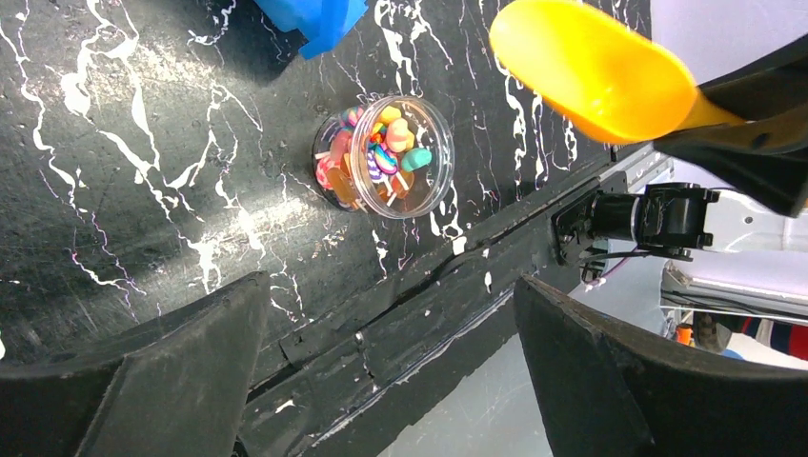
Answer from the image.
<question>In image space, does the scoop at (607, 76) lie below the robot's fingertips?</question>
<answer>No</answer>
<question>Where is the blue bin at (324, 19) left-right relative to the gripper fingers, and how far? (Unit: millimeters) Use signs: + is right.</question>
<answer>-37</answer>
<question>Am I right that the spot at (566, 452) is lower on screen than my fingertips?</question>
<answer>Yes</answer>
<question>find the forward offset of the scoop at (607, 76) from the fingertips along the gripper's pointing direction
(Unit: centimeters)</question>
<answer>15.3</answer>
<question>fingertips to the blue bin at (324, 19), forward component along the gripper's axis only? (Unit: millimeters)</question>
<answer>151</answer>
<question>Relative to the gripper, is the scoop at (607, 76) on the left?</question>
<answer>No</answer>
